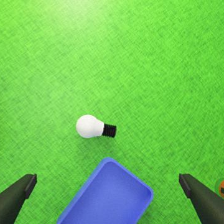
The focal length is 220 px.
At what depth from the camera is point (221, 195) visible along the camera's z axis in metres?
0.468

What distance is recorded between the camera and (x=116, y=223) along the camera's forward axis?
17.33 inches

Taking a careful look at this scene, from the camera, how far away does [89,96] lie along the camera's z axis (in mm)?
447

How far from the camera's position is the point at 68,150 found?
433 millimetres

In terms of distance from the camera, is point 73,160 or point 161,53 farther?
point 161,53

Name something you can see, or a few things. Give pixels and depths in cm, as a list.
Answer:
- bulb (94,127): 40.3 cm
- tray (108,197): 44.0 cm

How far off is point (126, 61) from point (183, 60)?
0.132m

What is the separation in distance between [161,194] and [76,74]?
307mm

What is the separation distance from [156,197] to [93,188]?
138 millimetres

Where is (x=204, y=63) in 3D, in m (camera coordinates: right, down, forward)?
(0.212, -0.110, 0.500)

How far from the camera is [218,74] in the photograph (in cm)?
50.5

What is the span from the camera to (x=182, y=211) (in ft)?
1.545

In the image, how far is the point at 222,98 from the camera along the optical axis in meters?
0.504

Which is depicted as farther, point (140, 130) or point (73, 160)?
point (140, 130)

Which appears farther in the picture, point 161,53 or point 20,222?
point 161,53

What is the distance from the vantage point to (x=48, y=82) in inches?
17.05

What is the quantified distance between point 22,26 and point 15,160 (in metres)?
0.259

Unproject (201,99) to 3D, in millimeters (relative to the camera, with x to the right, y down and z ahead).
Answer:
(202, -29, 494)
